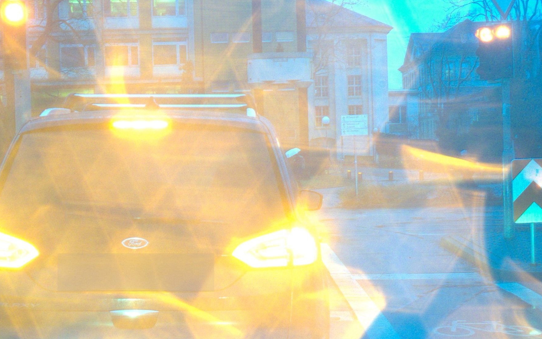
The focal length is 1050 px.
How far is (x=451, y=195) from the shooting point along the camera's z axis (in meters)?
12.6

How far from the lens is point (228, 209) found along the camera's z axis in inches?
188

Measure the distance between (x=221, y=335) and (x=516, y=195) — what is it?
841 cm

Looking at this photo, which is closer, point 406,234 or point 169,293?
point 169,293

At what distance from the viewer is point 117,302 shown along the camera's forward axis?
15.4ft

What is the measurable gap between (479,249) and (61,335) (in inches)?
339

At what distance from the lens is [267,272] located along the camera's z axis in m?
4.80

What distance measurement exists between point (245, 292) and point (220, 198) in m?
0.43

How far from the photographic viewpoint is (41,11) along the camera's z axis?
1260 centimetres

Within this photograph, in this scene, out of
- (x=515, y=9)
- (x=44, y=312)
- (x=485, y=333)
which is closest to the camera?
(x=44, y=312)

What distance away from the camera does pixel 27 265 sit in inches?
191

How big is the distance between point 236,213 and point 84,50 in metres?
8.46

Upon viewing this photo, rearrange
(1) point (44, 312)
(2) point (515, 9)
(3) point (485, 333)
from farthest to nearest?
(2) point (515, 9) > (3) point (485, 333) > (1) point (44, 312)

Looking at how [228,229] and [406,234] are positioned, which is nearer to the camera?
[228,229]

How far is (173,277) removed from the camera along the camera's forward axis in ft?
15.5

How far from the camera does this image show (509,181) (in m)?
12.5

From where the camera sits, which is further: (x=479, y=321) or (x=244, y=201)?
(x=479, y=321)

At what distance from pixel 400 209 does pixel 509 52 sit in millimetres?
2249

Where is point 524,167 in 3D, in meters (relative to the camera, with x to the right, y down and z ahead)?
(2.98, -0.03, 12.39)

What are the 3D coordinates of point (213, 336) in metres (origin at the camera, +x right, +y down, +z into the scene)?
(-0.26, 0.73, 4.69)

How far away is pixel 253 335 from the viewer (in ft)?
15.4

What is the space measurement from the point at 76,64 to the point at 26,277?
828 centimetres

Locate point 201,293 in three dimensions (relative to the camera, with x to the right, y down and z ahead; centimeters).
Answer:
(-31, 55, 473)
